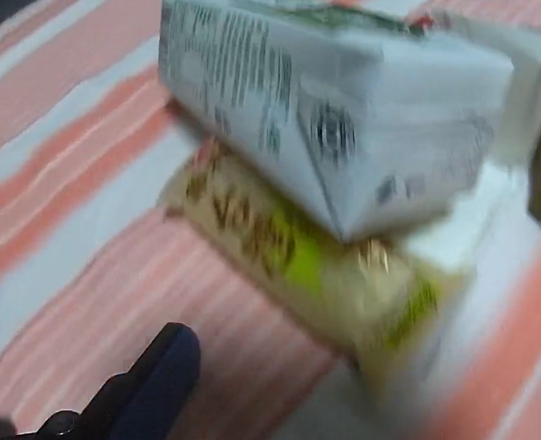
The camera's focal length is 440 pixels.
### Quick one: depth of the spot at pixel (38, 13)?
It's about 300 mm away.

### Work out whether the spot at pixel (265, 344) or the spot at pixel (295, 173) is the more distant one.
I'd go with the spot at pixel (265, 344).

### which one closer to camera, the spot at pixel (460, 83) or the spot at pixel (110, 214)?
I'd say the spot at pixel (460, 83).

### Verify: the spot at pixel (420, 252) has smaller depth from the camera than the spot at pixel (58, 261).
Yes.

